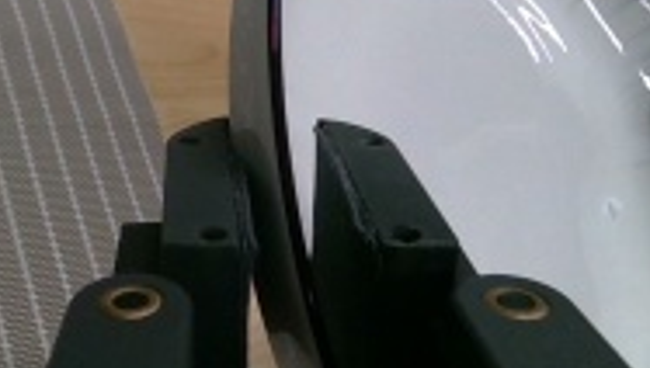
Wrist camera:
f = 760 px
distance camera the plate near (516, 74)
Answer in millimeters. 191
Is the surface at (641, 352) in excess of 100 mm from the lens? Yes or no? Yes
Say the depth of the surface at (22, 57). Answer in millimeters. 278
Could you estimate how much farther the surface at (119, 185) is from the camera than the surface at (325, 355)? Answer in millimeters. 195
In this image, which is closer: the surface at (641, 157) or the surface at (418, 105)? surface at (418, 105)
